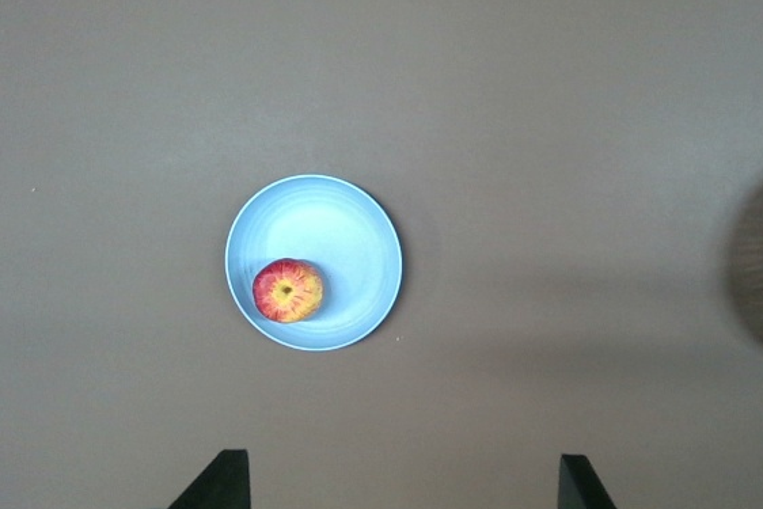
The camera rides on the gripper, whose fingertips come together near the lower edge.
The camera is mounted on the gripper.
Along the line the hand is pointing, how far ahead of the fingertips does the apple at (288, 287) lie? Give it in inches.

about 16 inches

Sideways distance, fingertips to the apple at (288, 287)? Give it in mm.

left: 150 millimeters

